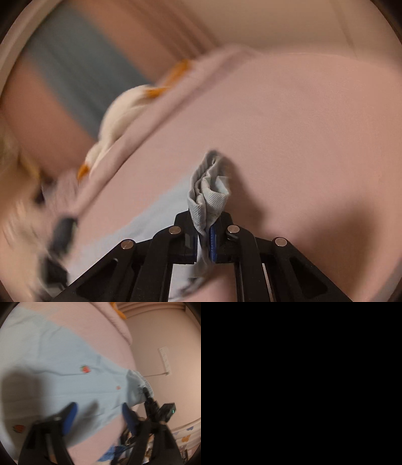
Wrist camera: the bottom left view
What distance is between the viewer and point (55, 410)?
90 mm

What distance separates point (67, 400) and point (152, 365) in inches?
42.33

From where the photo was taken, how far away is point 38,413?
0.223ft

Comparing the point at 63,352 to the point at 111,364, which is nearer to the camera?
the point at 63,352

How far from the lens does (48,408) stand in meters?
0.082

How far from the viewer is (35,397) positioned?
2.77 inches

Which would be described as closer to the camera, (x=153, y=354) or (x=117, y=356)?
(x=117, y=356)

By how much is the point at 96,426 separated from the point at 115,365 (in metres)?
0.195

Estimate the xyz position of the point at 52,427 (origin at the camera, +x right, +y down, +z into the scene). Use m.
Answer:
(-0.047, 0.042, 0.057)

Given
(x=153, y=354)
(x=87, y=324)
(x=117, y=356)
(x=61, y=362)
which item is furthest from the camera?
(x=153, y=354)

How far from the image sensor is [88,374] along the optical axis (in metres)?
0.154

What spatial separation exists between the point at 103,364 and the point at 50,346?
0.135 m

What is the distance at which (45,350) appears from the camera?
0.083 meters

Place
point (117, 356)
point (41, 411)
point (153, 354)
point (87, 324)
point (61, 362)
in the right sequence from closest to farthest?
1. point (41, 411)
2. point (61, 362)
3. point (87, 324)
4. point (117, 356)
5. point (153, 354)

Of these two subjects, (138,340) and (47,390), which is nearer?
(47,390)

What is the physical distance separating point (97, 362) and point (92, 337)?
76 mm

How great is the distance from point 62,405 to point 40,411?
0.035m

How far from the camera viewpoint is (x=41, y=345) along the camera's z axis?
77 mm

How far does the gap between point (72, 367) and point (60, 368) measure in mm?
24

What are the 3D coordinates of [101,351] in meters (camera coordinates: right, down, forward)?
(0.005, -0.096, 0.209)

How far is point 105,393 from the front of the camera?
0.628ft

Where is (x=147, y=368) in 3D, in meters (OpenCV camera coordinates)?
(0.639, -0.218, 0.866)

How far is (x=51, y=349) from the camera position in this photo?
0.092 metres
